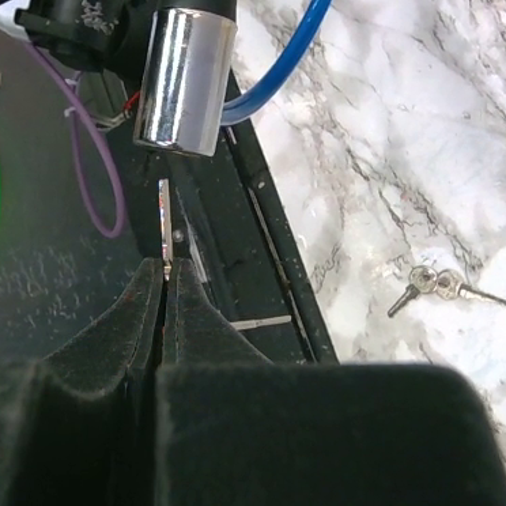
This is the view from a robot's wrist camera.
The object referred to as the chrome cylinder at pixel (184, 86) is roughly 1.5 inches long.
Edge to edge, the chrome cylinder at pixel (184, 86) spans 0.9 inches.
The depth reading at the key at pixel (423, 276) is 14.5 inches.
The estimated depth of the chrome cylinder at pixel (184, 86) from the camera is 5.9 inches.
